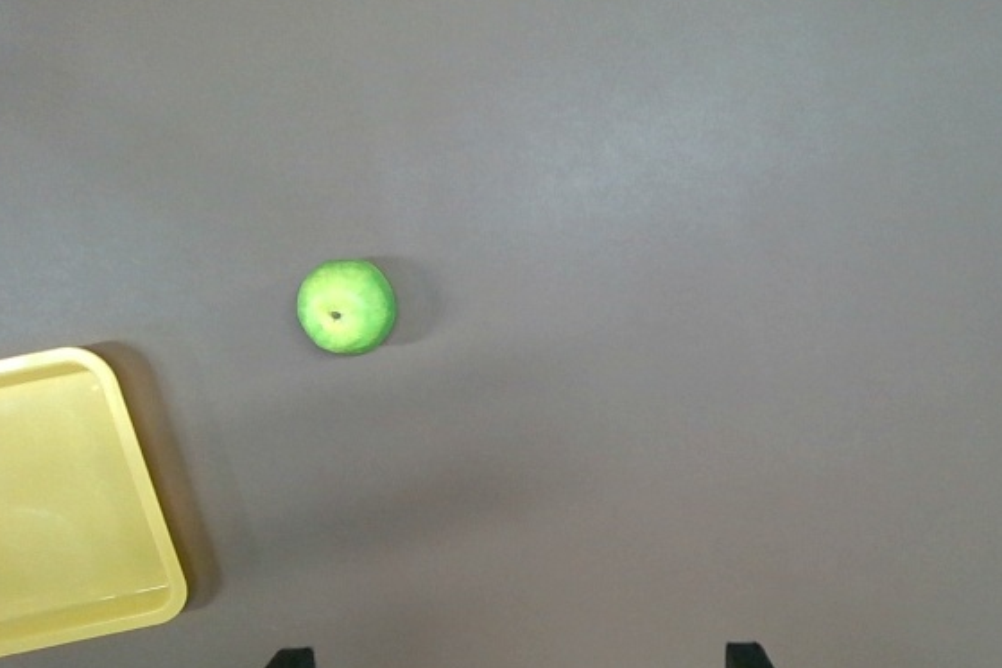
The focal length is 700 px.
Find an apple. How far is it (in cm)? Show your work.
Location: (346, 307)
Opposite edges: (296, 308), (397, 308)
Span in the image = 397 - 296 = 101 px
Actual span ≈ 7.8 cm
Distance = focal length × actual span / span in the image = 700 × 7.8 / 101 = 54.1 cm
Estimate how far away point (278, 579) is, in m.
0.669
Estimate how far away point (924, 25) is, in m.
0.587
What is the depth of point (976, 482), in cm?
68.2
